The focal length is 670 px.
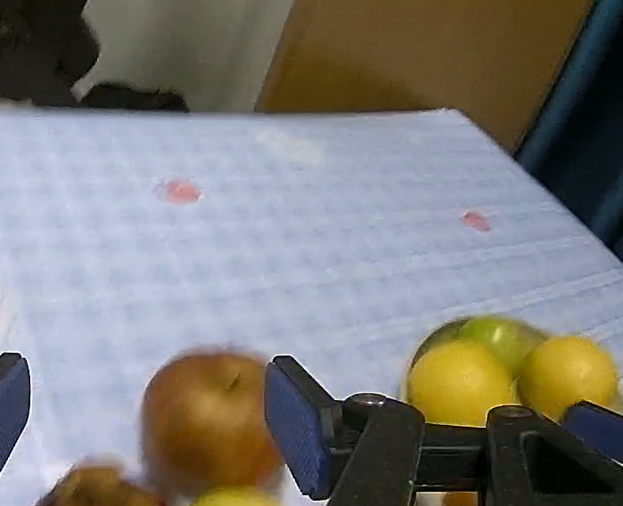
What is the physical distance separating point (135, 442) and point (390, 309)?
0.565 feet

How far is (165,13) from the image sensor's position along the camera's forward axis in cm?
121.4

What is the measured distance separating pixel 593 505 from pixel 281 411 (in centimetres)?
6.7

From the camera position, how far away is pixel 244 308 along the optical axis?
33.4 cm

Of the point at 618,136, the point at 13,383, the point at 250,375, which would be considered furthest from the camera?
the point at 618,136

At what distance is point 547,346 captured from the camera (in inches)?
13.15

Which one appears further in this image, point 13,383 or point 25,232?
point 25,232

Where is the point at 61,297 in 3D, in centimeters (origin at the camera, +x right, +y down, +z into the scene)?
(-11.5, 2.2, 29.7)

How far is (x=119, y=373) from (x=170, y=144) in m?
0.19

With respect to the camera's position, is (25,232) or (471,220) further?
(471,220)

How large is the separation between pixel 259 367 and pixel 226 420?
29 millimetres

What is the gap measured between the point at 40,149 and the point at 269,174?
148mm

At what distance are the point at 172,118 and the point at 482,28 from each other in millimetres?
372

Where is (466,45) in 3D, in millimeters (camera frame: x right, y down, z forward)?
(168, -210, 669)

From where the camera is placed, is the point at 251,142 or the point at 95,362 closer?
the point at 95,362

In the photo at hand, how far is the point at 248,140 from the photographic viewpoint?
46.0 centimetres

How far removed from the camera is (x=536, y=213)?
21.58 inches

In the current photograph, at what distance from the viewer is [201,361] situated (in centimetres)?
23.3

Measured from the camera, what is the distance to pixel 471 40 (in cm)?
66.6

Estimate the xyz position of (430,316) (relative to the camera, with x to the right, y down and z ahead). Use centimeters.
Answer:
(6.9, 3.7, 38.6)

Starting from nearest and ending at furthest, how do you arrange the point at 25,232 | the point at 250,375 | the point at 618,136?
the point at 250,375
the point at 25,232
the point at 618,136

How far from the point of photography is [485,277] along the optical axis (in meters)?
0.44

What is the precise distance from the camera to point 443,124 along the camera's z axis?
2.050 feet
